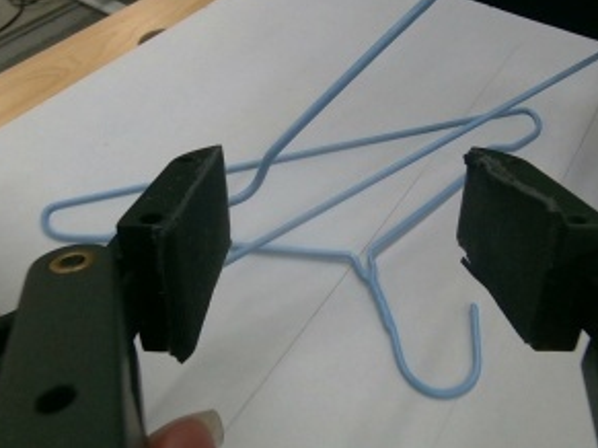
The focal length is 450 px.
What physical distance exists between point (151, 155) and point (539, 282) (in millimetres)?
316

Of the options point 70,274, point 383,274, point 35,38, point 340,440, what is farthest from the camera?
point 35,38

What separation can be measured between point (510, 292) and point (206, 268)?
0.214 ft

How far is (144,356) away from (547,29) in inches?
19.23

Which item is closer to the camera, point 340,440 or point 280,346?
point 340,440

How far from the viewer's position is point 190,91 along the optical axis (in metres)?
0.39

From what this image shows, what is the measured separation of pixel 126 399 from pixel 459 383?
0.23m

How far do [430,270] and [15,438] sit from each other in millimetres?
267

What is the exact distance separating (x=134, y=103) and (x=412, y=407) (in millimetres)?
319

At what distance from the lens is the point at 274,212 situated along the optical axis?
0.32 metres

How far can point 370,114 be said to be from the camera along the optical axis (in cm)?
37.8

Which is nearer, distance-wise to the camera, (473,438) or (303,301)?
(473,438)

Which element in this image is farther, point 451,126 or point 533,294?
point 451,126

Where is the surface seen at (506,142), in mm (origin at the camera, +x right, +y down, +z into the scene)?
(170, -67, 358)

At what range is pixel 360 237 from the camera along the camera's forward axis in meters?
0.30

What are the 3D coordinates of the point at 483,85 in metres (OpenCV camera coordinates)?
(0.170, -0.127, 0.401)

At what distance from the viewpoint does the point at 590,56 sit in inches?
16.79

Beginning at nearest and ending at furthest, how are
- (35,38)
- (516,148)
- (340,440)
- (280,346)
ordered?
(340,440) → (280,346) → (516,148) → (35,38)

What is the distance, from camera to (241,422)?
23.5cm

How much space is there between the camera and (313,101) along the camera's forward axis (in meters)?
0.39

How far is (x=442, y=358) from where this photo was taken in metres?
0.26

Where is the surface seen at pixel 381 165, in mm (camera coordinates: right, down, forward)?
(64, -45, 343)

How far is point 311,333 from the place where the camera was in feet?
0.86
